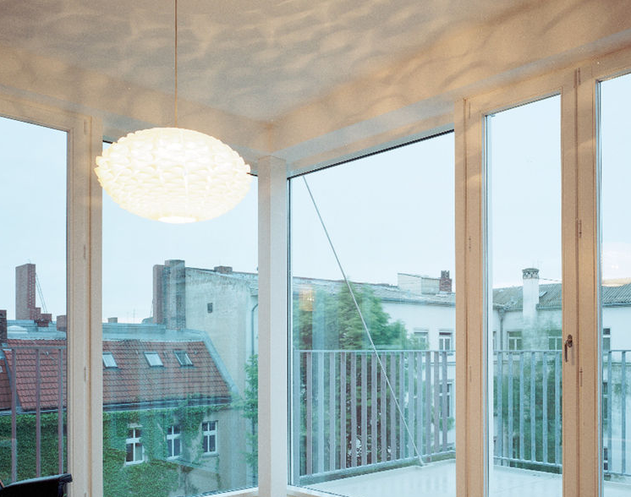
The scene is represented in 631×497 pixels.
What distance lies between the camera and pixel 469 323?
12.7 feet

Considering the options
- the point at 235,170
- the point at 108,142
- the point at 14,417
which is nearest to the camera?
the point at 235,170

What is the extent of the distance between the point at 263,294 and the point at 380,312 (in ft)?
3.02

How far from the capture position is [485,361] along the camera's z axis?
3.76 m

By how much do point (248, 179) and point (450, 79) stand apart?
4.89 ft

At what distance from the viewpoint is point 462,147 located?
13.0 feet

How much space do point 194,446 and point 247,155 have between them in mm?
2184

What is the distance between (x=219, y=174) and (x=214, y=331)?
2474 millimetres

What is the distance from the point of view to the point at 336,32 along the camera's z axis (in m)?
3.87

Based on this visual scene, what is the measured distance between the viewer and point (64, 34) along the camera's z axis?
3974 millimetres

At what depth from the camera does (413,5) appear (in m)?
3.53

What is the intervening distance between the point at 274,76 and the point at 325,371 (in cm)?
213

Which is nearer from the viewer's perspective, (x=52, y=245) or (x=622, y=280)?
(x=622, y=280)

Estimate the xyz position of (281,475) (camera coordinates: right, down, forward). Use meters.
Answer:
(-0.25, 1.70, 5.17)

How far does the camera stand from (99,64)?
4.37m

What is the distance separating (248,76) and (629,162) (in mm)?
2373

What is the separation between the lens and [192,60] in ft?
14.1

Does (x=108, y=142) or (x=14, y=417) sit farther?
(x=108, y=142)

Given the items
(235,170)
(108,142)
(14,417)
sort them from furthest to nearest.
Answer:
(108,142) > (14,417) > (235,170)

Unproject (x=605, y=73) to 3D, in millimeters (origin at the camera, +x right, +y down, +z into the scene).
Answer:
(1401, -847, 3323)

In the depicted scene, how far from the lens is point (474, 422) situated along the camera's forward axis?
12.3 ft

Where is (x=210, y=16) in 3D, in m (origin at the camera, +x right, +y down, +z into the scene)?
(-0.52, -1.18, 3.74)
